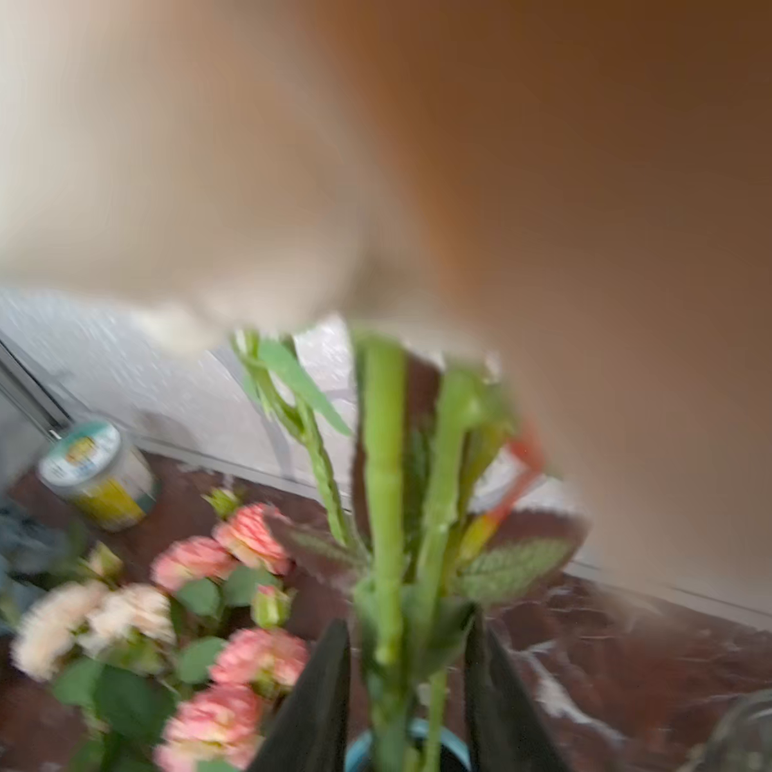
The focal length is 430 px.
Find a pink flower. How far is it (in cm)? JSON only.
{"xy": [245, 537], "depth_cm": 41.2}
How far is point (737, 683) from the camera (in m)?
0.35
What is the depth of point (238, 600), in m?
0.41
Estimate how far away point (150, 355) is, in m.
0.47
